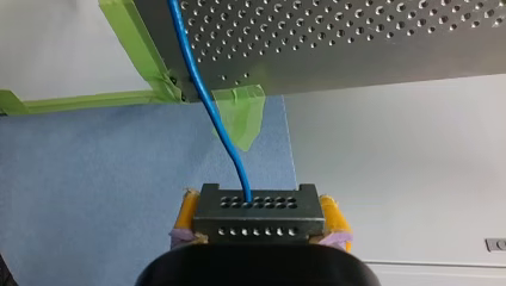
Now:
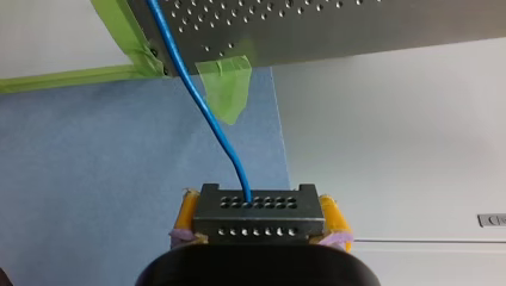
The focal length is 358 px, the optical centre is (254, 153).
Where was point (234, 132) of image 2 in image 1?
[245, 154]
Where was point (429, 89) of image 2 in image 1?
[435, 116]
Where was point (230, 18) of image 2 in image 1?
[247, 51]
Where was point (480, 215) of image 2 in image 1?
[488, 239]
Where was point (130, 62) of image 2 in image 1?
[150, 88]
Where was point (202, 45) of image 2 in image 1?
[218, 75]
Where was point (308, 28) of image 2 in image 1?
[320, 60]
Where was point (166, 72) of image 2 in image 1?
[184, 98]
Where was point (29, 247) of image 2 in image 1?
[42, 262]
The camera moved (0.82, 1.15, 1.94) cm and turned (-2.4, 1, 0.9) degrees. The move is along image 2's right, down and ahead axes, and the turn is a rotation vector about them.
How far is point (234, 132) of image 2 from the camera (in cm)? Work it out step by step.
Match in image 1: (245, 154)
Lens distortion: small
Corrected for the turn = (245, 154) rotated by (2.4, -1, -0.9) degrees = (239, 139)
Shift in y = 139 - 132 = 7 px, too small to triangulate
Depth ≈ 65.4 cm
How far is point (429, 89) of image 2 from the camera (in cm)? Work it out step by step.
Match in image 1: (435, 116)
Lens distortion: small
Corrected for the turn = (435, 116) rotated by (2.4, -1, -0.9) degrees = (427, 98)
Shift in y = 98 - 89 = 9 px, too small to triangulate
Depth ≈ 60.3 cm
